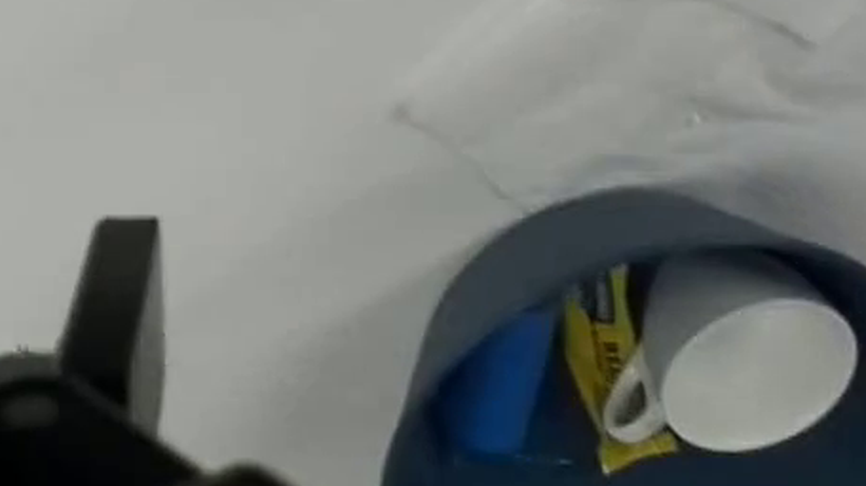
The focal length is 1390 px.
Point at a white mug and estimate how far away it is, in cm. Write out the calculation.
Pixel: (739, 369)
Endpoints: (638, 342), (855, 366)
Apparent size = √((855 − 638)² + (366 − 342)²) = 218 px
Physical size ≈ 7.1 cm
Distance = focal length × physical size ÷ apparent size = 1390 × 7.1 ÷ 218 = 45.3 cm
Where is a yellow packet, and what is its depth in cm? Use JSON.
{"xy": [597, 331], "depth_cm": 46.7}
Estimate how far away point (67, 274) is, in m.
0.435
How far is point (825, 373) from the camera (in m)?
0.443
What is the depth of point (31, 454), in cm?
10.9
